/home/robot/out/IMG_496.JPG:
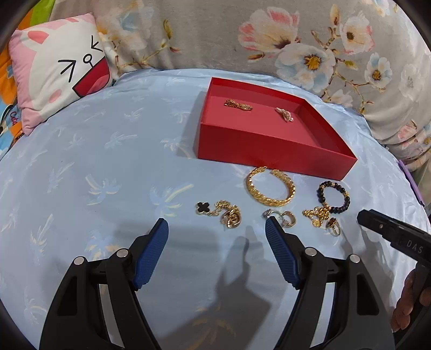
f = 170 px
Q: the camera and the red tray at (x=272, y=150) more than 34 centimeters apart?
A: no
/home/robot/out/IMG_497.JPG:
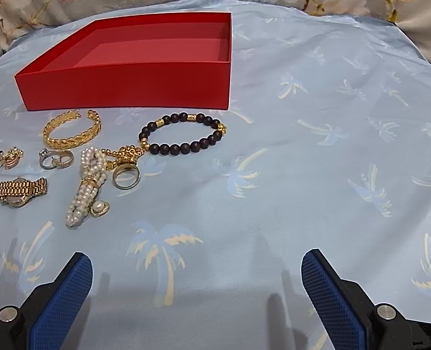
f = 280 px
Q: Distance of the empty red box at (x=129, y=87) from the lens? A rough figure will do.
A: The camera is 24 centimeters from the empty red box at (x=129, y=87).
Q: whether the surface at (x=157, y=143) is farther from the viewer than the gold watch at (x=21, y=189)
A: yes
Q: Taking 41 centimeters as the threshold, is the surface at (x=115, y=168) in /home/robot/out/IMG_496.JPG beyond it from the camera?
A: no
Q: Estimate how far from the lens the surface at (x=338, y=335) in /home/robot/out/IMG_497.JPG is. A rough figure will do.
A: 8 centimeters.
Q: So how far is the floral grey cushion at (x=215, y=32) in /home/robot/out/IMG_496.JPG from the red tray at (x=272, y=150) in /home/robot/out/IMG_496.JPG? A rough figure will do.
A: Roughly 44 centimeters.
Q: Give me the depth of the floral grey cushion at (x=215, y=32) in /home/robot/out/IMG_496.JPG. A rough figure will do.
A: Roughly 36 centimeters.
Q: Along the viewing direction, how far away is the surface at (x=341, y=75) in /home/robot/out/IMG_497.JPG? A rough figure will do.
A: Its depth is about 35 centimeters.
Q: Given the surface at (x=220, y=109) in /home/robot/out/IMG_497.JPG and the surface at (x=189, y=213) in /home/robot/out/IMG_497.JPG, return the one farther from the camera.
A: The more distant is the surface at (x=220, y=109) in /home/robot/out/IMG_497.JPG.
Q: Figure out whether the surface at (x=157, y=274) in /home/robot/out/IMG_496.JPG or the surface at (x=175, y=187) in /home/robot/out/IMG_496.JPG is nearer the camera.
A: The surface at (x=157, y=274) in /home/robot/out/IMG_496.JPG, it seems.
